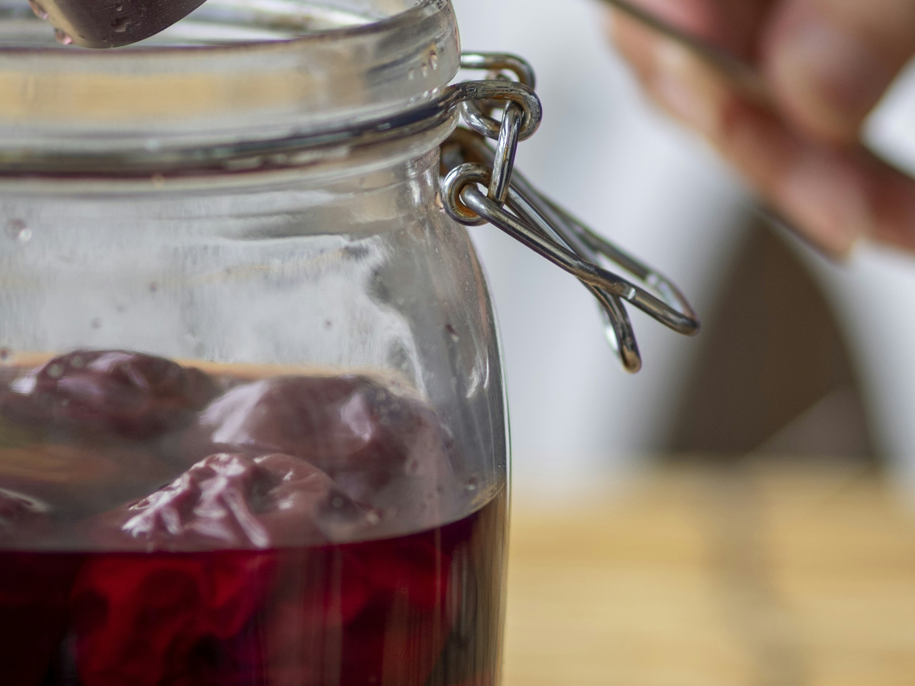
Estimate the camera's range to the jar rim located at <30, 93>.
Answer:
34.0 cm
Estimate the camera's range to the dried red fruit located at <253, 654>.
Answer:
34.6 cm
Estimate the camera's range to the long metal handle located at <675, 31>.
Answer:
48.4 cm
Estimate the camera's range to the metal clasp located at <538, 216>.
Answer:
38.6 cm
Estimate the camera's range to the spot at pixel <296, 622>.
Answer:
34.8 cm
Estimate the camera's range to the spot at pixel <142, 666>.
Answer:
33.9 cm
